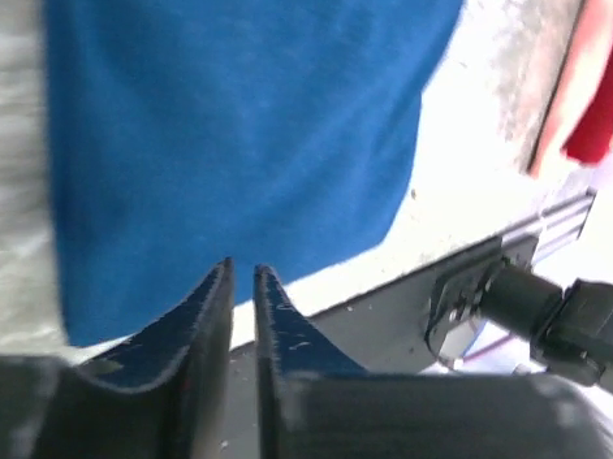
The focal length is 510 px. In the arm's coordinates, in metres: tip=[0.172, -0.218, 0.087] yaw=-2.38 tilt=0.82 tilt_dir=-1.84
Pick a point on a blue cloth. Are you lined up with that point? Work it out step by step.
Blue cloth: pixel (246, 47)
Spot straight below the gripper: (129, 197)
Offset right in the picture ≈ 0.060 m
Offset up in the picture ≈ 0.048 m
Picture right, in the arm's axes = (cos(yaw), sin(yaw)) = (cos(-2.38), sin(-2.38)) = (-0.724, -0.690)
Picture up, in the arm's axes = (-sin(yaw), cos(yaw)) = (0.690, -0.724)
Move = offset right × picture right + offset up × picture up = 0.060 × (-0.724, -0.690) + 0.048 × (0.690, -0.724) = (-0.010, -0.076) m
New position = tip + move = (0.172, -0.218) + (-0.010, -0.076) = (0.162, -0.294) m
Distance to move = √((-0.010)² + (-0.076)²) = 0.077 m
Lined up (within 0.02 m)? 0.077 ≥ 0.02, so no
